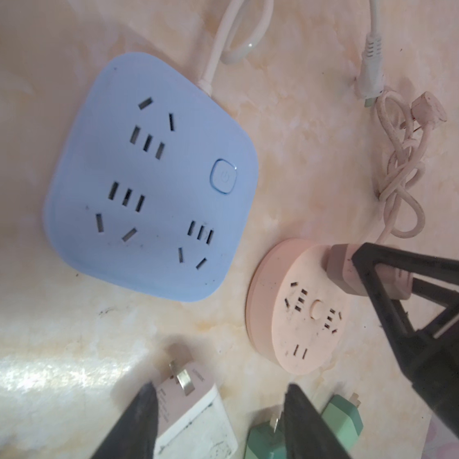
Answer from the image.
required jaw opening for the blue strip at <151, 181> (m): 0.10
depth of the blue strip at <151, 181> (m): 0.13
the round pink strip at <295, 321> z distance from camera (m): 0.20
